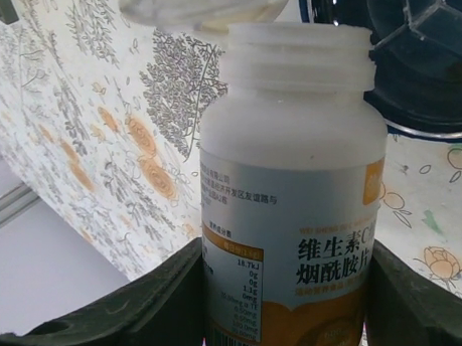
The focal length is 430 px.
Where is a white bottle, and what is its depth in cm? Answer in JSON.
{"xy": [292, 129], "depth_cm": 9.4}
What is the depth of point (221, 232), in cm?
10.7
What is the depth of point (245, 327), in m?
0.11
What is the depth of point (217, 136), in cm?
10.0
